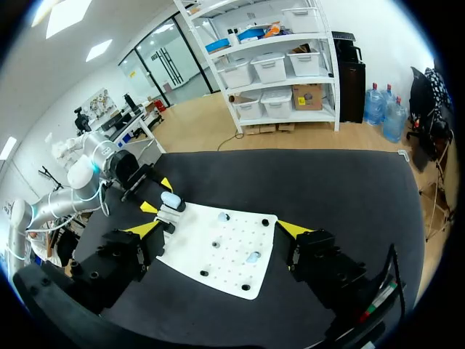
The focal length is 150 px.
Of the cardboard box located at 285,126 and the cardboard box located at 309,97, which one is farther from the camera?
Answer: cardboard box located at 285,126
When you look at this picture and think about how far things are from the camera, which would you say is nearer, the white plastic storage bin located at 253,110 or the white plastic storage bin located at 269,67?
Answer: white plastic storage bin located at 269,67
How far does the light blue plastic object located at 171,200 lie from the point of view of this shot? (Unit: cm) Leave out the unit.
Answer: 32.3
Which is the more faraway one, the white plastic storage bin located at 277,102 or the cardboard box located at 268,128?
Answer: cardboard box
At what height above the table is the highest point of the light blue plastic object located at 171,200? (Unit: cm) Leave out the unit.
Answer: 5.9
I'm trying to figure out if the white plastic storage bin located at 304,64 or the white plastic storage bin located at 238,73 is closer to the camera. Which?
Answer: white plastic storage bin located at 304,64
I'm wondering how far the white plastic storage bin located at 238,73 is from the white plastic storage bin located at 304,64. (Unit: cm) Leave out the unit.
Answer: 62.3
